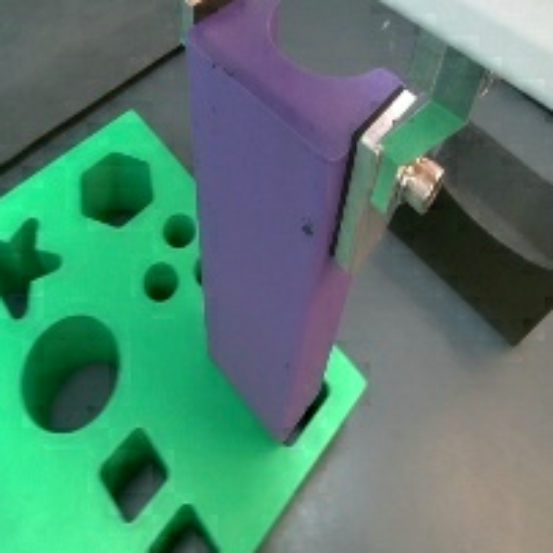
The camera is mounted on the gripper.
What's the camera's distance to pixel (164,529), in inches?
Approximately 8.1 in.

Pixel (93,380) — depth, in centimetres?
Approximately 27.2 cm.

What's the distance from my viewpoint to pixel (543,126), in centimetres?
Approximately 44.8 cm.

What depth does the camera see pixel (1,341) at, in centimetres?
Approximately 22.9 cm.

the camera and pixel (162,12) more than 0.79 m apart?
No.

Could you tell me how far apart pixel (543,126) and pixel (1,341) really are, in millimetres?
Approximately 503 mm.

